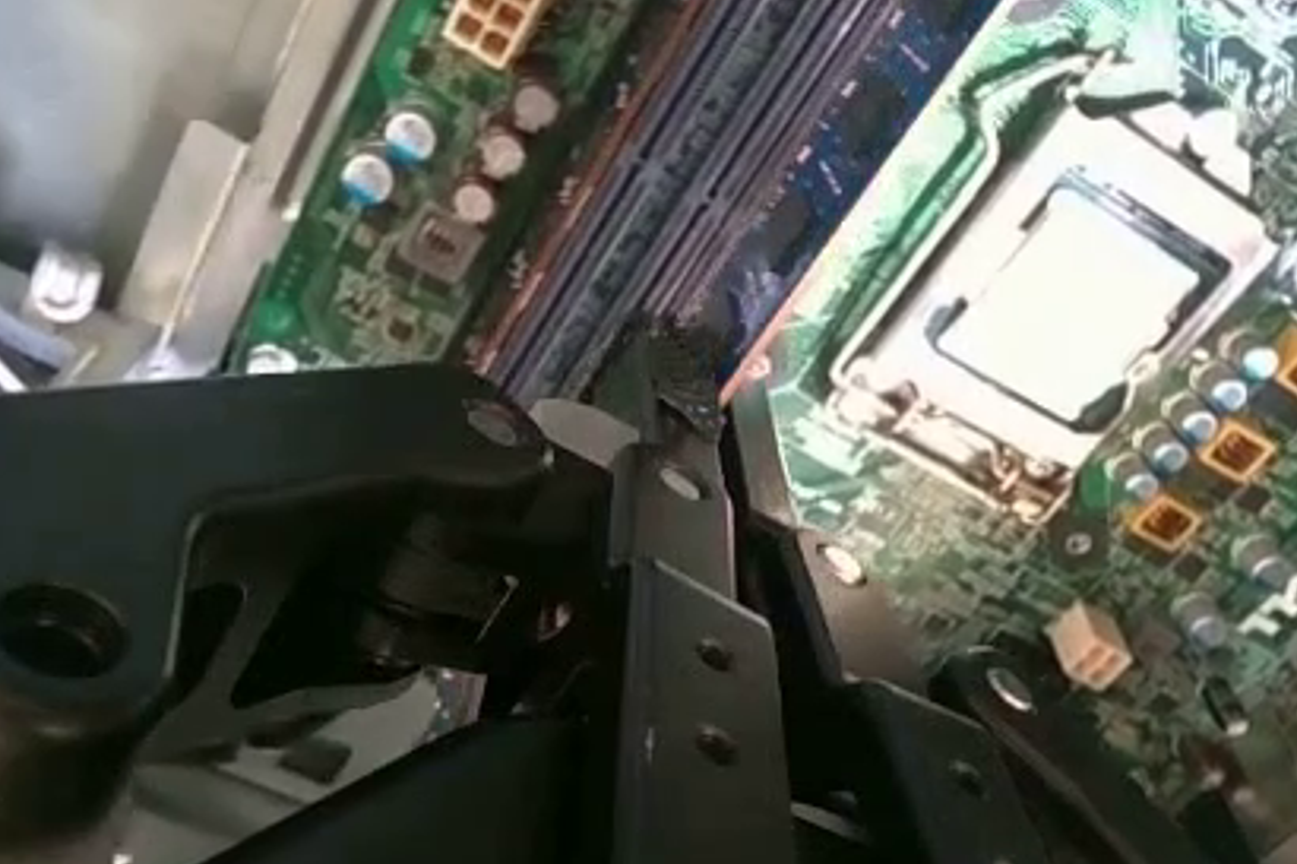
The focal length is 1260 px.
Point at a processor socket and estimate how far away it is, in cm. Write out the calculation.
Location: (1077, 270)
Edge pixels: (911, 458), (1180, 158)
Size in pixels = √((1180 - 911)² + (458 - 158)²) = 403 px
Physical size ≈ 6.7 cm
Distance from the camera = focal length × physical size / size in pixels = 1260 × 6.7 / 403 = 20.9 cm
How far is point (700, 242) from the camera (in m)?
0.202
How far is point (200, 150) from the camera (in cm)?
20.6
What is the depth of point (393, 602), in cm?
10.6
